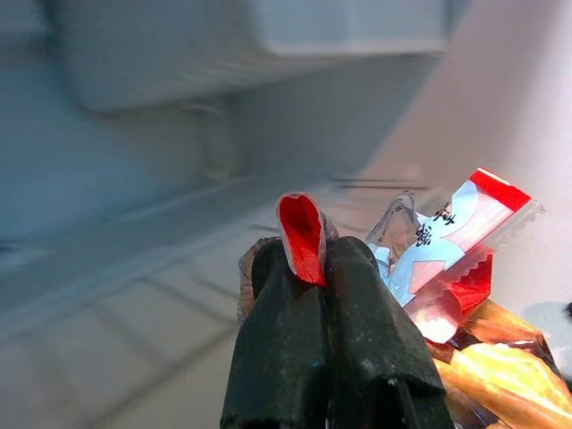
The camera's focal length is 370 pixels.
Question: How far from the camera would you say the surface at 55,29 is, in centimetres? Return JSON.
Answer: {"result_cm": 27.1}

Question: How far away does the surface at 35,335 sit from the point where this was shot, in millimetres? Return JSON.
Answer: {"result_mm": 183}

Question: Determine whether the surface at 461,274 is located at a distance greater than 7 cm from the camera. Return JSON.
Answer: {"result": true}

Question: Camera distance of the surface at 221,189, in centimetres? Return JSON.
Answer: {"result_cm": 39.9}

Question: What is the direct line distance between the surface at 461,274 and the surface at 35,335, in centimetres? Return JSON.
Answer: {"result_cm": 20.0}

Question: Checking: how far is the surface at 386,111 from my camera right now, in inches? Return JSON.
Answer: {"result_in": 11.8}

